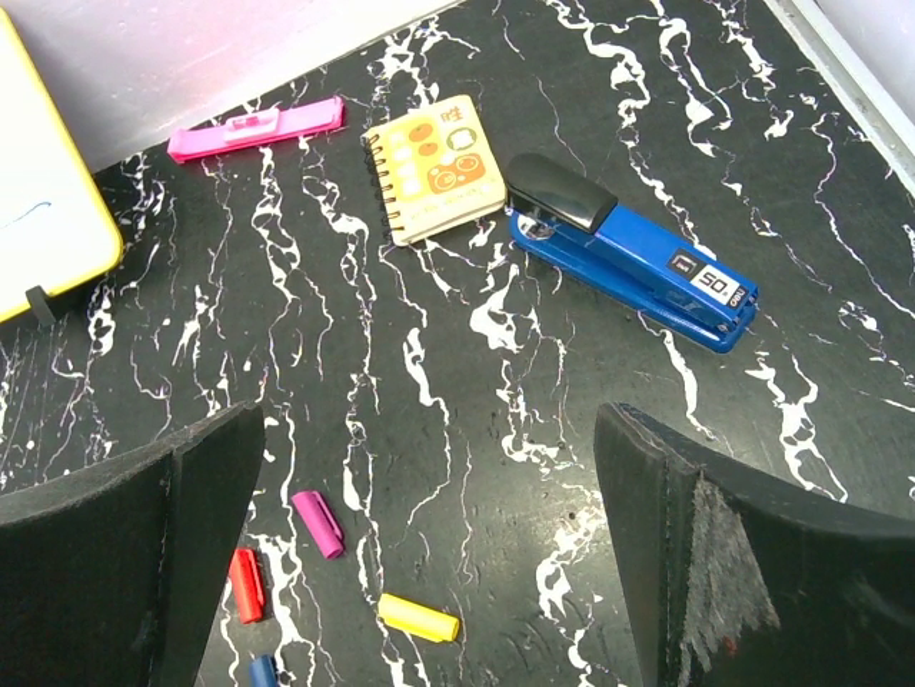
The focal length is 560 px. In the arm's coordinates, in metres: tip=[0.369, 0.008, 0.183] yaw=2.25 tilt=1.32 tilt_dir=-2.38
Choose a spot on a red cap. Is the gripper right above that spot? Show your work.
Red cap: pixel (243, 571)
Going straight down, the gripper lands at: (539, 505)
Error right in the picture ≈ -0.171 m
Error up in the picture ≈ -0.029 m
Picture right, in the arm's axes = (cos(yaw), sin(yaw)) = (cos(2.25), sin(2.25)) = (-0.628, 0.778)
Picture up, in the arm's axes = (-sin(yaw), cos(yaw)) = (-0.778, -0.628)
Move = error right × picture right + error up × picture up = -0.171 × (-0.628, 0.778) + (-0.029) × (-0.778, -0.628) = (0.130, -0.115) m
New position = tip + move = (0.369, 0.008) + (0.130, -0.115) = (0.499, -0.107) m
Length of the move = √(0.130² + (-0.115)²) = 0.174 m
Lined up (within 0.02 m)? 0.174 ≥ 0.02, so no
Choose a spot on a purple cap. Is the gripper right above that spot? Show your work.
Purple cap: pixel (309, 504)
Going straight down, the gripper lands at: (539, 505)
Error right in the picture ≈ -0.131 m
Error up in the picture ≈ 0.007 m
Picture right, in the arm's axes = (cos(yaw), sin(yaw)) = (cos(2.25), sin(2.25)) = (-0.628, 0.778)
Picture up, in the arm's axes = (-sin(yaw), cos(yaw)) = (-0.778, -0.628)
Move = error right × picture right + error up × picture up = -0.131 × (-0.628, 0.778) + 0.007 × (-0.778, -0.628) = (0.077, -0.106) m
New position = tip + move = (0.369, 0.008) + (0.077, -0.106) = (0.446, -0.098) m
Length of the move = √(0.077² + (-0.106)²) = 0.131 m
Lined up (within 0.02 m)? 0.131 ≥ 0.02, so no
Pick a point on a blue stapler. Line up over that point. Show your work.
Blue stapler: pixel (569, 221)
Going straight down, the gripper lands at: (539, 505)
Error right in the picture ≈ 0.035 m
Error up in the picture ≈ 0.134 m
Picture right, in the arm's axes = (cos(yaw), sin(yaw)) = (cos(2.25), sin(2.25)) = (-0.628, 0.778)
Picture up, in the arm's axes = (-sin(yaw), cos(yaw)) = (-0.778, -0.628)
Move = error right × picture right + error up × picture up = 0.035 × (-0.628, 0.778) + 0.134 × (-0.778, -0.628) = (-0.126, -0.057) m
New position = tip + move = (0.369, 0.008) + (-0.126, -0.057) = (0.243, -0.049) m
Length of the move = √((-0.126)² + (-0.057)²) = 0.138 m
Lined up to begin with (within 0.02 m)? 0.138 ≥ 0.02, so no
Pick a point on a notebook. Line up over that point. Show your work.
Notebook: pixel (436, 171)
Going straight down, the gripper lands at: (539, 505)
Error right in the picture ≈ -0.051 m
Error up in the picture ≈ 0.223 m
Picture right, in the arm's axes = (cos(yaw), sin(yaw)) = (cos(2.25), sin(2.25)) = (-0.628, 0.778)
Picture up, in the arm's axes = (-sin(yaw), cos(yaw)) = (-0.778, -0.628)
Move = error right × picture right + error up × picture up = -0.051 × (-0.628, 0.778) + 0.223 × (-0.778, -0.628) = (-0.141, -0.180) m
New position = tip + move = (0.369, 0.008) + (-0.141, -0.180) = (0.228, -0.172) m
Length of the move = √((-0.141)² + (-0.180)²) = 0.229 m
Lined up to begin with (within 0.02 m)? 0.229 ≥ 0.02, so no
